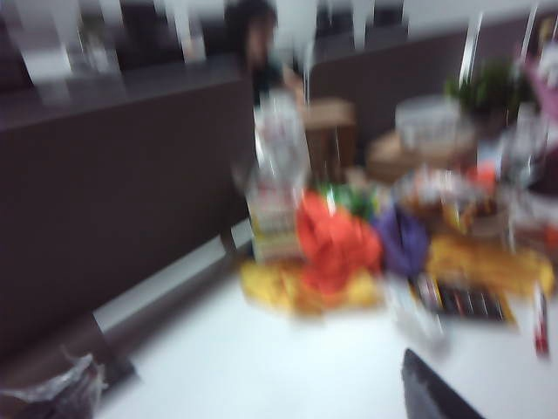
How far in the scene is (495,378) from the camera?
54.0 centimetres

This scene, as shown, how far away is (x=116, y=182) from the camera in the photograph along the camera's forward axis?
610 mm

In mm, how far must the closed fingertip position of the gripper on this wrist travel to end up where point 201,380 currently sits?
522

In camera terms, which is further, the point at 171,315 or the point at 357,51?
the point at 357,51

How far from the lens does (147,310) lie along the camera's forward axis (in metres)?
0.70

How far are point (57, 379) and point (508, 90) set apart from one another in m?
1.24

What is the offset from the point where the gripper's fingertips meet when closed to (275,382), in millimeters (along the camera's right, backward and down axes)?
(-5, -458, 202)

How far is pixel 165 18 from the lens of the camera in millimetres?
3321

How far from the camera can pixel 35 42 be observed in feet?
10.05

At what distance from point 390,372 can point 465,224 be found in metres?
0.30

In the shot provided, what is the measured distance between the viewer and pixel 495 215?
73.2 centimetres

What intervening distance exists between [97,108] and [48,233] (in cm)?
18.7

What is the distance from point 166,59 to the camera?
2854 millimetres

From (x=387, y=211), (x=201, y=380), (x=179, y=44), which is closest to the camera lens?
(x=201, y=380)

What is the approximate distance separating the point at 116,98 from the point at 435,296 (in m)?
0.59

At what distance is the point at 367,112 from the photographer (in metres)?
1.10

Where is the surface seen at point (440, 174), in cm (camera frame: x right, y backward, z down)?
(30.8, -79.2, -7.3)

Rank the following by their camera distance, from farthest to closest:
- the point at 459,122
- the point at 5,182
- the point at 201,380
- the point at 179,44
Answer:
1. the point at 179,44
2. the point at 459,122
3. the point at 201,380
4. the point at 5,182

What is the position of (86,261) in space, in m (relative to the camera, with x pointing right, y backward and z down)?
(-0.305, -0.609, 0.078)

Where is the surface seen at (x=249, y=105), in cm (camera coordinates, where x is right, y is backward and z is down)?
(-7.2, -78.3, -20.8)

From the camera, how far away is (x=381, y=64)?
1.09m

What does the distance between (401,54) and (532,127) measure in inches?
17.25

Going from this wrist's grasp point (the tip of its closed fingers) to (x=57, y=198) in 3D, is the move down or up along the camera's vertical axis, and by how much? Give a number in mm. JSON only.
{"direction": "up", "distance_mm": 54}

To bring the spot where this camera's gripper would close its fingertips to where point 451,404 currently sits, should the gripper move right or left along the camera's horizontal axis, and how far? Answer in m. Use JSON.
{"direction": "right", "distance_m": 0.042}

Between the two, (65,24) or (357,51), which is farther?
(65,24)

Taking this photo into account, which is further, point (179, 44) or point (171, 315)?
point (179, 44)

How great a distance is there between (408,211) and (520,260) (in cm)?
20.8
